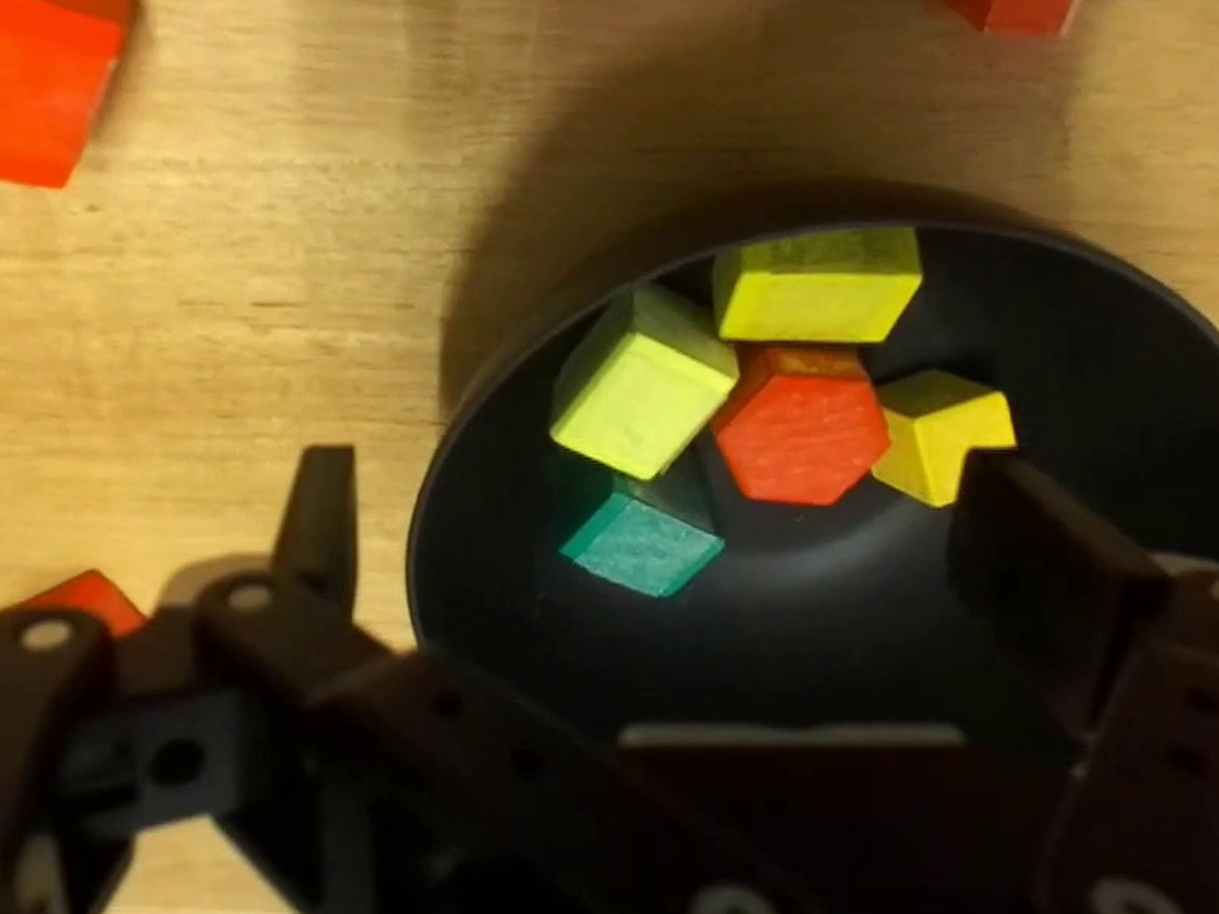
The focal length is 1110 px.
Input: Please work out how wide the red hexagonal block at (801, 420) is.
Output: About 37 mm across.
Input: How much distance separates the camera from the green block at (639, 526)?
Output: It's about 261 mm away.
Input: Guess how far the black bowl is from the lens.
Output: It's roughly 294 mm from the lens.
